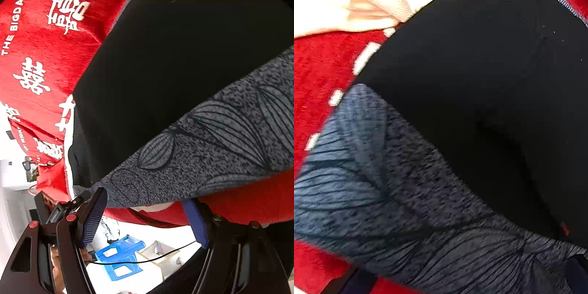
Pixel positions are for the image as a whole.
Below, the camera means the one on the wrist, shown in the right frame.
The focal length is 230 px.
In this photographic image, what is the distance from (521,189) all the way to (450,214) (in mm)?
42

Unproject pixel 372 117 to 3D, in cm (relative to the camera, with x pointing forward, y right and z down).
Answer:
(8.9, -2.8, -1.3)

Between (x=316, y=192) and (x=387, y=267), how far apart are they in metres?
0.040

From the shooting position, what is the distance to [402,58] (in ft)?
0.344

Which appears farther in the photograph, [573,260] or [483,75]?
[483,75]

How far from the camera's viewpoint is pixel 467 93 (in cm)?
11.1

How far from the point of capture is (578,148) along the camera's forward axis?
123 millimetres

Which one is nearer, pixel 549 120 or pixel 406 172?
pixel 406 172

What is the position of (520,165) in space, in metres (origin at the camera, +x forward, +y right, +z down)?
(0.114, 0.042, 0.009)

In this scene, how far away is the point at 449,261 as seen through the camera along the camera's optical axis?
3.33 inches

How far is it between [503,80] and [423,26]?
0.181 ft

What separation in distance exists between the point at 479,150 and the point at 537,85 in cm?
6.1

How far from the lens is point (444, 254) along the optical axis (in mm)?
85

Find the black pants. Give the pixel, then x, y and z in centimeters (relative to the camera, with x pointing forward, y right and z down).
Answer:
(534, 104), at (12.2, 5.3, -2.6)

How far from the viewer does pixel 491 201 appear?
10.3 centimetres

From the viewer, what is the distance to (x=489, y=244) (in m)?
0.093

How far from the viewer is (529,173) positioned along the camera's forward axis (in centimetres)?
11.3
